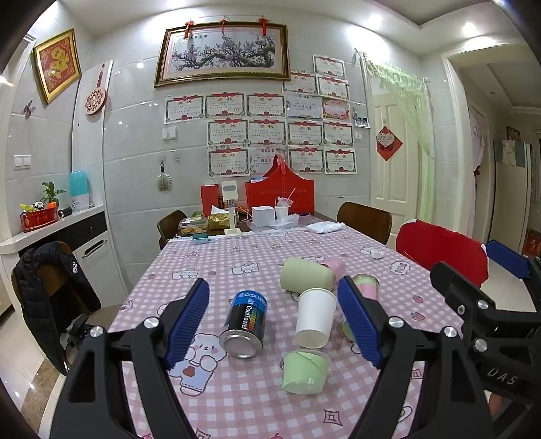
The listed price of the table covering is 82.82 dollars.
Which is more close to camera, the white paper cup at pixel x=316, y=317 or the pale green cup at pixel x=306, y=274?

The white paper cup.

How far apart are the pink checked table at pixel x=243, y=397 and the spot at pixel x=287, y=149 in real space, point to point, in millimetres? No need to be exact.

1389 mm.

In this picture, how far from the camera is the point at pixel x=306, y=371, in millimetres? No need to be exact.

198 mm.

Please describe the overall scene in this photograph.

The photograph shows a dining area with a long table covered by a checked cloth, on which several cups and other items are placed. Chairs surround the table, and a framed picture and many certificates hang on the wall behind it. Black gripper parts are visible in the foreground.

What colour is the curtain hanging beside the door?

Pale green

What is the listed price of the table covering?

82.82 dollars

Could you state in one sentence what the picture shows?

The picture shows black gripper fingers in front of a cloth-covered dining table with several cups on it, inside a home.

